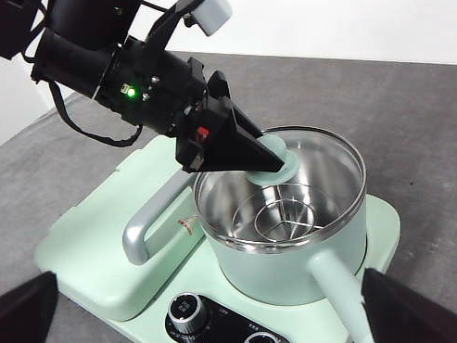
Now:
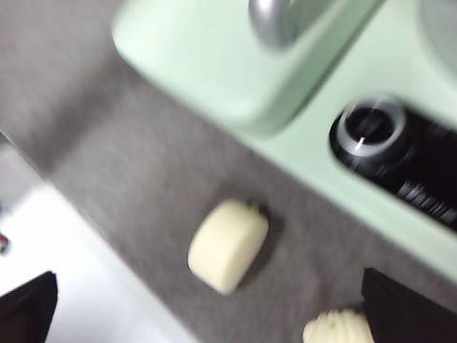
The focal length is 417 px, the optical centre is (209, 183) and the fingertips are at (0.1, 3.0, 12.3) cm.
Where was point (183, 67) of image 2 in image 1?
[80, 273]
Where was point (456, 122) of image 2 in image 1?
[233, 306]
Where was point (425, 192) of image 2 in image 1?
out of view
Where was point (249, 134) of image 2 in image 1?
[117, 322]
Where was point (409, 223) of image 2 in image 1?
out of view
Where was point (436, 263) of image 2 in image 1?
out of view
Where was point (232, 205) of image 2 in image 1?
out of view
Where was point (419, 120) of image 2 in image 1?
[213, 306]
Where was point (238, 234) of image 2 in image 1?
out of view
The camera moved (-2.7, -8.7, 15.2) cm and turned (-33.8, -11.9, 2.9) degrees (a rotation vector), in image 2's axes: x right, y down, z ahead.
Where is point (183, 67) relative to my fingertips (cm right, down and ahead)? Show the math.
In image 1: (80, 273)
Lens distortion: small
Corrected for the turn = (80, 273) rotated by (33.8, 11.9, -2.9) degrees = (167, 23)
Shift in y = 23 - 67 = -44 px
Pixels from centre = 23 - 183 = -160 px
Depth = (focal length · move down - pixels from centre · move ahead) / shift = (417 · (-8.7) - (-160) · 15.2) / (-44) = (-3627.9 - (-2432)) / (-44) = -1195.9 / (-44) = 27.2 cm
Right of the camera = (x - centre x) · depth / focal length = (183 - 209) · 27.2 / 417 = -1.7 cm
Down from the camera = (y - centre y) · depth / focal length = (67 - 183) · 27.2 / 417 = -7.6 cm
From the fingertips = (right, down, depth) - fingertips = (-1.7, -7.6, 27.2) - (0.1, 3.0, 12.3) = (-1.8, -10.6, 14.9) cm
Would closing now pinch that exact spot? no
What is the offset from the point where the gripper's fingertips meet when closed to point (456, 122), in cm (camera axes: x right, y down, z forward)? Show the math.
In image 1: (233, 306)
Lens distortion: small
Corrected for the turn = (233, 306) rotated by (33.8, 11.9, -2.9) degrees = (325, 48)
Shift in x = 325 - 456 = -131 px
Pixels from centre = 325 - 209 = 116 px
Depth = (focal length · move right - pixels from centre · move ahead) / shift = (417 · (-2.7) - 116 · 15.2) / (-131) = (-1125.9 - 1763.2) / (-131) = -2889.1 / (-131) = 22.1 cm
Right of the camera = (x - centre x) · depth / focal length = (456 - 209) · 22.1 / 417 = 13.1 cm
Down from the camera = (y - centre y) · depth / focal length = (122 - 183) · 22.1 / 417 = -3.2 cm
From the fingertips = (right, down, depth) - fingertips = (13.1, -3.2, 22.1) - (0.1, 3.0, 12.3) = (13.0, -6.2, 9.8) cm
Would closing now pinch that exact spot? no
